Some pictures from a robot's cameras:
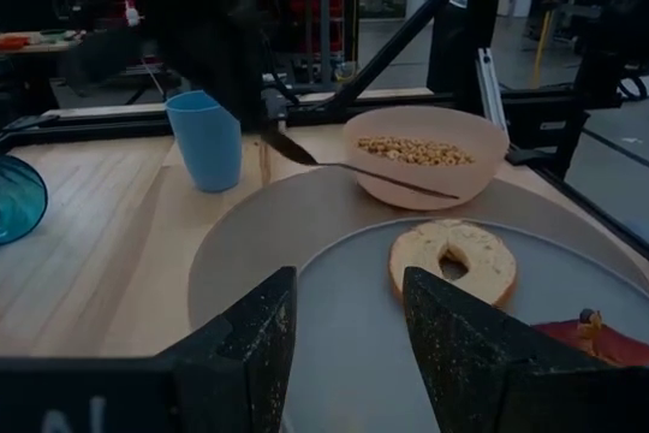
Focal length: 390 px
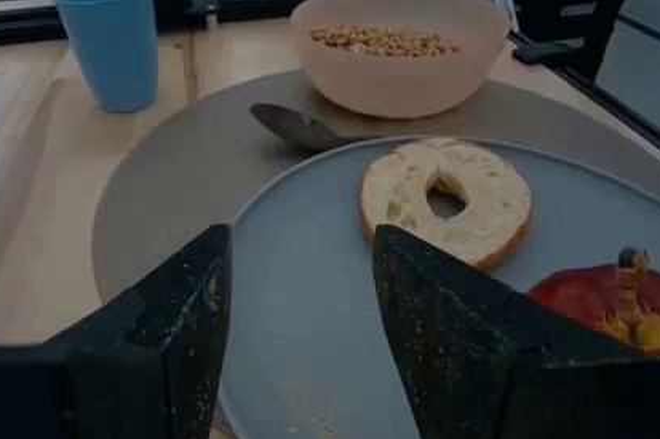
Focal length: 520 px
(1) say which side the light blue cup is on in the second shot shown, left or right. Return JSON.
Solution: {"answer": "left"}
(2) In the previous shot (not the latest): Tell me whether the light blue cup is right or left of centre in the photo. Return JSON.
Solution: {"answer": "left"}
